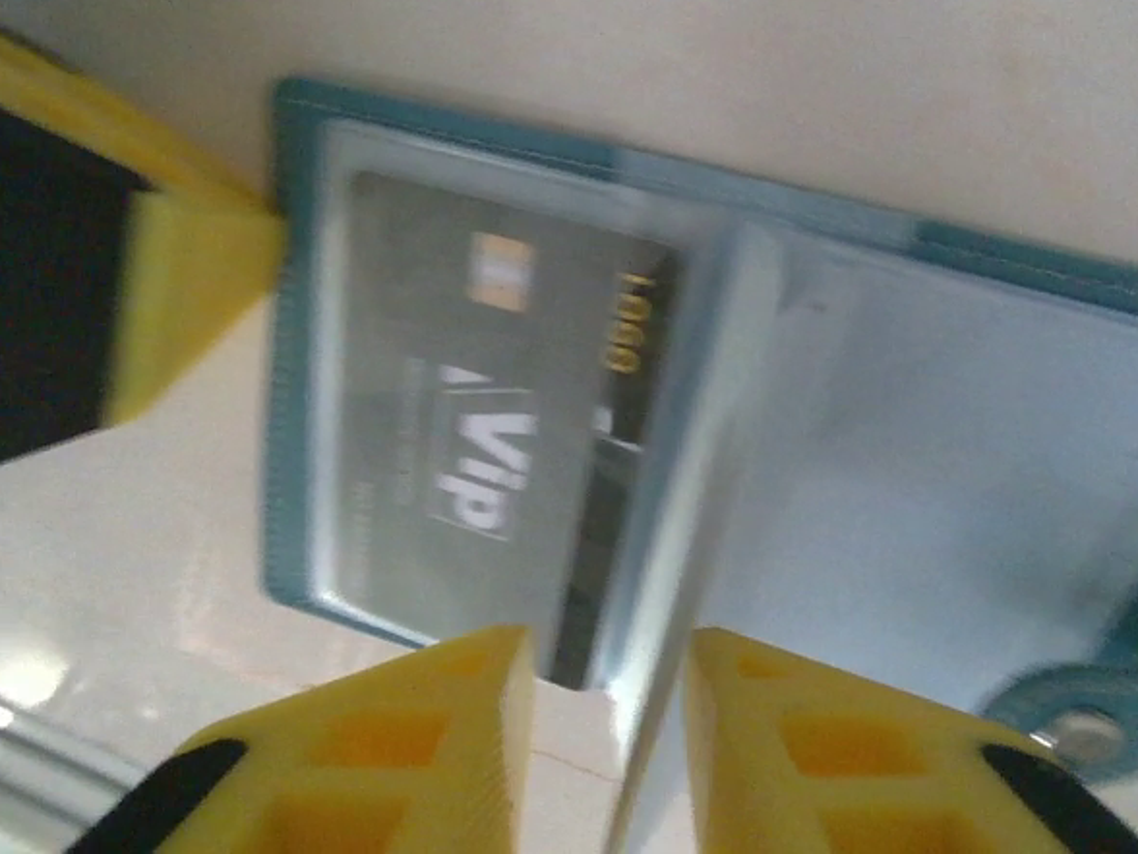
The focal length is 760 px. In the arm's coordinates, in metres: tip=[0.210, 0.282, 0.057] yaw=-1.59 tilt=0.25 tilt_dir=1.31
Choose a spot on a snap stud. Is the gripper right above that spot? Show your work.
Snap stud: at (1090, 729)
Spot straight below the gripper: (666, 497)
Error right in the image ≈ 0.063 m
Error up in the image ≈ -0.017 m
Image right, in the arm's axes = (cos(yaw), sin(yaw)) = (cos(-1.59), sin(-1.59)) = (-0.019, -1.000)
Image up, in the arm's axes = (-sin(yaw), cos(yaw)) = (1.000, -0.019)
Move = error right · image right + error up · image up = 0.063 · (-0.019, -1.000) + (-0.017) · (1.000, -0.019) = (-0.018, -0.063) m
Target = tip + move = (0.210, 0.282) + (-0.018, -0.063) = (0.192, 0.219) m
Length of the move = √((-0.018)² + (-0.063)²) = 0.066 m
Lined up (within 0.02 m)? 0.066 ≥ 0.02, so no
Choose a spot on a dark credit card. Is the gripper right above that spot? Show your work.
Dark credit card: at (486, 467)
Spot straight below the gripper: (666, 497)
Error right in the image ≈ -0.034 m
Error up in the image ≈ -0.002 m
Image right, in the arm's axes = (cos(yaw), sin(yaw)) = (cos(-1.59), sin(-1.59)) = (-0.019, -1.000)
Image up, in the arm's axes = (-sin(yaw), cos(yaw)) = (1.000, -0.019)
Move = error right · image right + error up · image up = -0.034 · (-0.019, -1.000) + (-0.002) · (1.000, -0.019) = (-0.001, 0.034) m
Target = tip + move = (0.210, 0.282) + (-0.001, 0.034) = (0.209, 0.316) m
Length of the move = √((-0.001)² + 0.034²) = 0.034 m
Lined up (within 0.02 m)? 0.034 ≥ 0.02, so no
